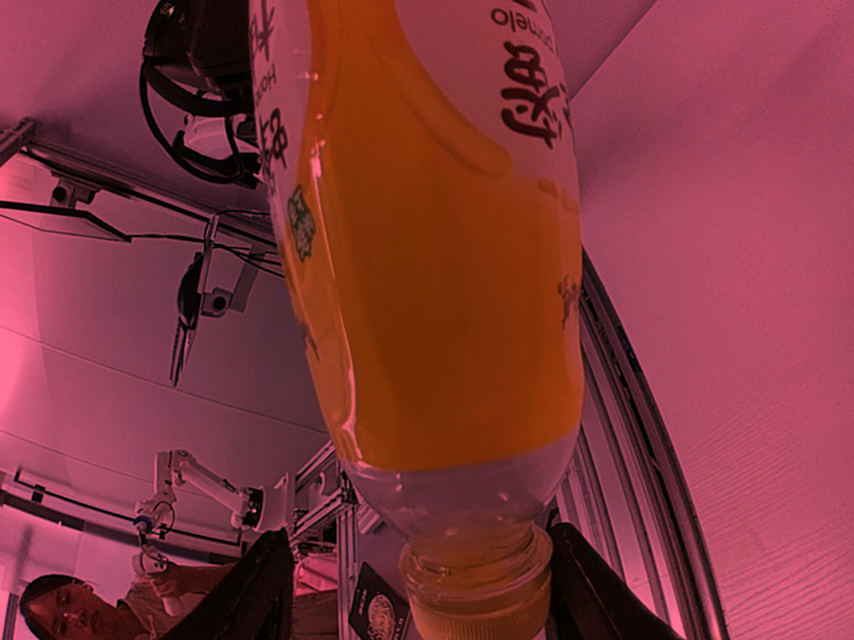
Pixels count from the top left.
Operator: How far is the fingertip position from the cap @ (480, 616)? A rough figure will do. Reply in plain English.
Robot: The cap @ (480, 616) sits 0.02 m from the gripper's fingertips.
